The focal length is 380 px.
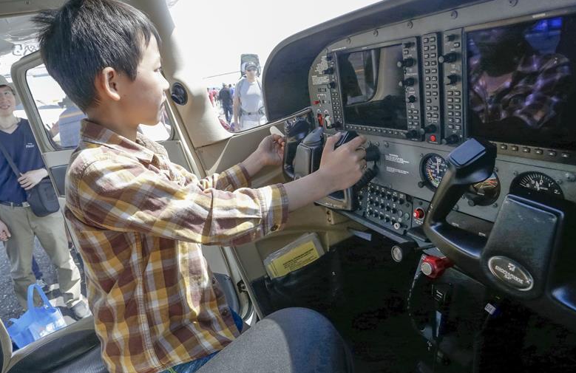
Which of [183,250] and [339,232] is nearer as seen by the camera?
[183,250]

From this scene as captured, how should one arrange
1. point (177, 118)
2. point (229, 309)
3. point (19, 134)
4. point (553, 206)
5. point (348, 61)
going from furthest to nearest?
1. point (19, 134)
2. point (177, 118)
3. point (348, 61)
4. point (229, 309)
5. point (553, 206)

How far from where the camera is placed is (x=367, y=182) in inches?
60.8

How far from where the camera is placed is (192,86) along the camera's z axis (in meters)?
1.89

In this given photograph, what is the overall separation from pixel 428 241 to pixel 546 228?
0.52m

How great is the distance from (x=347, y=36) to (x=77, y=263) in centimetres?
309

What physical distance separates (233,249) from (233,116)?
2.79 m

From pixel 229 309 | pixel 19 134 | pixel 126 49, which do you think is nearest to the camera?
pixel 126 49

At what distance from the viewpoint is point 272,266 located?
2056mm

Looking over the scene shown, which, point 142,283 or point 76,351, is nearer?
point 142,283

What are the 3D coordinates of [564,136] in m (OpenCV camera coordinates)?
(0.68, -0.12, 0.92)

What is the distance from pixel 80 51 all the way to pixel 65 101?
2001 mm

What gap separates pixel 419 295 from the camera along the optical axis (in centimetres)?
127

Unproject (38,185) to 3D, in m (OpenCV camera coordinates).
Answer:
(-1.82, -0.01, 2.83)

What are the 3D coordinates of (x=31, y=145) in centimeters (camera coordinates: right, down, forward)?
(-189, -30, 286)

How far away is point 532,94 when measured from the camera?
0.99 meters

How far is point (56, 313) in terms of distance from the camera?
2.27 m

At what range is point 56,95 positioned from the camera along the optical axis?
256cm

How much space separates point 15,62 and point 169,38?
0.98 meters

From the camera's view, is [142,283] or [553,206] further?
[142,283]

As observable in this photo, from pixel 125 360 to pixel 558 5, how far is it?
132cm

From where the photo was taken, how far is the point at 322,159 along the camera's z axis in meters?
1.17

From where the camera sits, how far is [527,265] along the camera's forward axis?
2.47 feet
